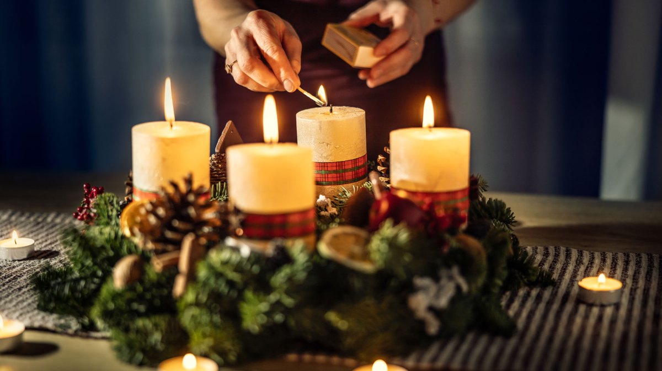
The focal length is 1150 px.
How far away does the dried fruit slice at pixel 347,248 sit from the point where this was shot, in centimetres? 93.9 cm
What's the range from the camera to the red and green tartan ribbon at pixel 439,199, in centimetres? 104.4 cm
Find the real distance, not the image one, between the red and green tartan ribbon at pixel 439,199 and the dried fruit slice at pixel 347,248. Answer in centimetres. 14.0 cm
